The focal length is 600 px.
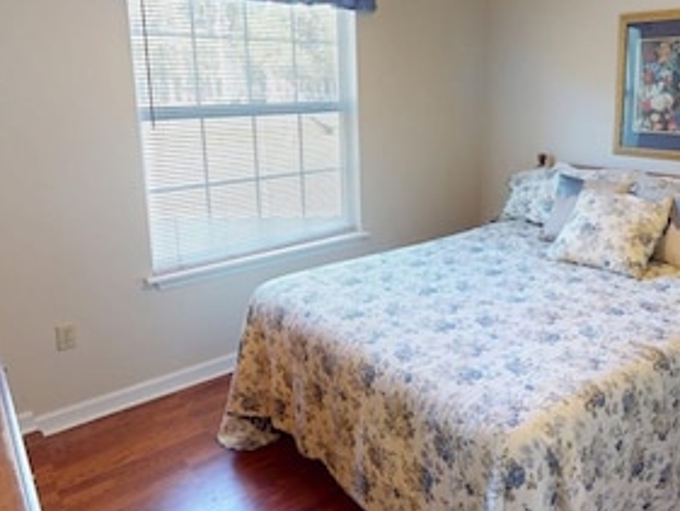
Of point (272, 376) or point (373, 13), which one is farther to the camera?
point (373, 13)

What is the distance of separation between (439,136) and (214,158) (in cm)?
137

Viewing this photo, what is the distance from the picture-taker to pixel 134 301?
2847 mm

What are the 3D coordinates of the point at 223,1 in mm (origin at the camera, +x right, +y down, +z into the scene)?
(-506, -1160, 2720)

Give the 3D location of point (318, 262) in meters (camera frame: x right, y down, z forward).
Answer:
(-0.09, 0.02, 3.30)

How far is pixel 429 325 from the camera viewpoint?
1937 mm

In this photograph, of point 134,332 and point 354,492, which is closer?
point 354,492

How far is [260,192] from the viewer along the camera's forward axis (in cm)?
309

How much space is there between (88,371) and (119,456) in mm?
433

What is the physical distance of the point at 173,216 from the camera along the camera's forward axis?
289 cm

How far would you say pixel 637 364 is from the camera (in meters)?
1.62

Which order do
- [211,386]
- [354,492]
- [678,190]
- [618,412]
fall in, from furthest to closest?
[211,386]
[678,190]
[354,492]
[618,412]

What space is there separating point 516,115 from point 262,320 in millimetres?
2133

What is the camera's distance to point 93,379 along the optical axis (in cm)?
283

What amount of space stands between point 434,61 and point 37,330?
234 centimetres

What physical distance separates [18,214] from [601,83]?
2.78 m

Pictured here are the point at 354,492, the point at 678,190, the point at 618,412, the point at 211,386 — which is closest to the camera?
the point at 618,412

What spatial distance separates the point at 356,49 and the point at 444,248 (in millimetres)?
1182

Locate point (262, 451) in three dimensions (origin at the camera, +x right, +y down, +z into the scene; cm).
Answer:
(-27, 74, 251)

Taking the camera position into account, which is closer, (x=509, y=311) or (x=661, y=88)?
(x=509, y=311)

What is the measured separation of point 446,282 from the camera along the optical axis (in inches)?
90.6

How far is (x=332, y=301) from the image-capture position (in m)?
2.17

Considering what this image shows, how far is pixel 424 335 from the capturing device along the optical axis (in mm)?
1876
